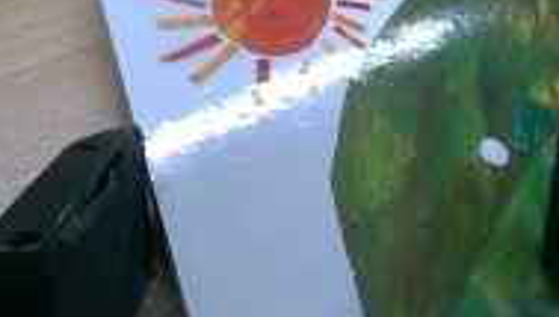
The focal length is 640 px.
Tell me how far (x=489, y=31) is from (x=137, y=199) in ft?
0.226

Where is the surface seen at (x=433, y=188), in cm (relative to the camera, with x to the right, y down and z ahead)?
(2.3, 0.4, 9.7)

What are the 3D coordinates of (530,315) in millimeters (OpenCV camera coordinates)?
(36, 22, 91)

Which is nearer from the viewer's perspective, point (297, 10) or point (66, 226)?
point (66, 226)

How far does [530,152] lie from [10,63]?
3.65 inches

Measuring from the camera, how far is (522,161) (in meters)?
0.101

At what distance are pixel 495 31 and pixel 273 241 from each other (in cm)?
5.8

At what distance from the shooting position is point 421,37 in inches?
4.33

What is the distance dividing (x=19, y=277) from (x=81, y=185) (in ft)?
0.047

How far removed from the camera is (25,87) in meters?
0.117

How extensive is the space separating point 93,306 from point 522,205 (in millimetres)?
64

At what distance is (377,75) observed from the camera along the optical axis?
0.104m

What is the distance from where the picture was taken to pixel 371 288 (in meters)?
0.090

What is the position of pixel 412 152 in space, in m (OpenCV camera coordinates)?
(0.021, -0.001, 0.099)

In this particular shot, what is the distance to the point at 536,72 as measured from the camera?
0.111m

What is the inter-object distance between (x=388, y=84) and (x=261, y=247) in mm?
34

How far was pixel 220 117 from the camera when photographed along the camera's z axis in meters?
0.097

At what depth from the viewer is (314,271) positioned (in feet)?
0.294

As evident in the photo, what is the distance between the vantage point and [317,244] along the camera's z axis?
91 millimetres

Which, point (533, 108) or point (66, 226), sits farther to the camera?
point (533, 108)

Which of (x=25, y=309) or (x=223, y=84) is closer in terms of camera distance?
(x=25, y=309)
